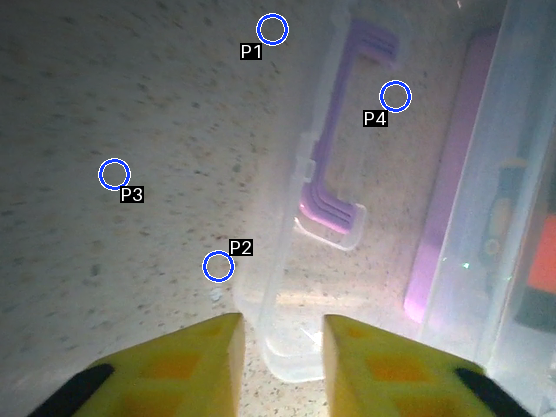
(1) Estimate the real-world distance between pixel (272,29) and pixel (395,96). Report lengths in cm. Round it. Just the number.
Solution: 11
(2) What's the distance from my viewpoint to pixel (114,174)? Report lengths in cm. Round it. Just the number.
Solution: 15
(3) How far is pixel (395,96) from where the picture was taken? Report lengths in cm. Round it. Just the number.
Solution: 24
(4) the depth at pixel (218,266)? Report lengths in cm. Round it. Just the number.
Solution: 19
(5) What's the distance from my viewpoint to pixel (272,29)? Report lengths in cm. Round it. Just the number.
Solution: 18
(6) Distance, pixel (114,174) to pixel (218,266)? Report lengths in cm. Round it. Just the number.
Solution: 7
